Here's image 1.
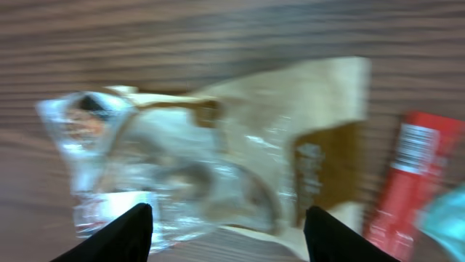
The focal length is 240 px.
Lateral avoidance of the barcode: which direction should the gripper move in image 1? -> left
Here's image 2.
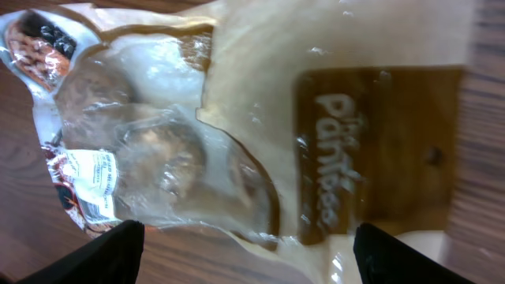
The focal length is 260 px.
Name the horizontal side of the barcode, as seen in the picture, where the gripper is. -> right
